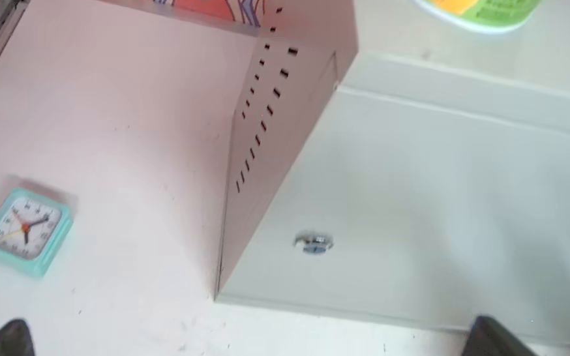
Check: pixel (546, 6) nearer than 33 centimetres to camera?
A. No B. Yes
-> B. Yes
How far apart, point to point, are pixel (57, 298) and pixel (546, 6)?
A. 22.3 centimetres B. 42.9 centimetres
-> B. 42.9 centimetres
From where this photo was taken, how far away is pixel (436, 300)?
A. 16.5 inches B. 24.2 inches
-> A. 16.5 inches
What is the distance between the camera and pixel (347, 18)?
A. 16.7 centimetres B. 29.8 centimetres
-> A. 16.7 centimetres
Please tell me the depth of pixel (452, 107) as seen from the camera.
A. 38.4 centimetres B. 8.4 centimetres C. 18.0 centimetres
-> C. 18.0 centimetres
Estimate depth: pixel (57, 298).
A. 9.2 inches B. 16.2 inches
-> B. 16.2 inches
